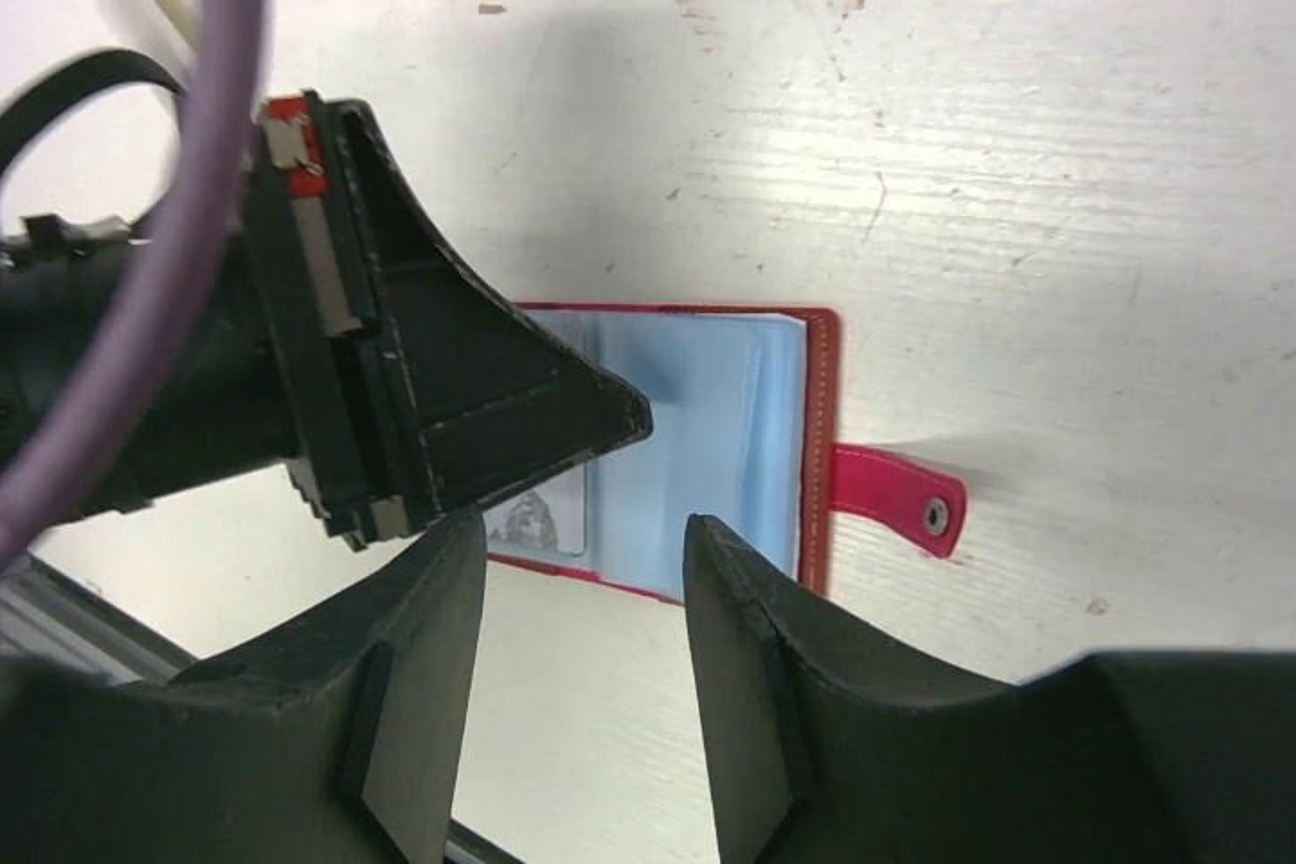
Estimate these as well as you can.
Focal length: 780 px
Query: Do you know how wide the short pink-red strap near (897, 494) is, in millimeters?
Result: About 20mm
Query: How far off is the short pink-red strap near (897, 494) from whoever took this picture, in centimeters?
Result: About 22.9cm
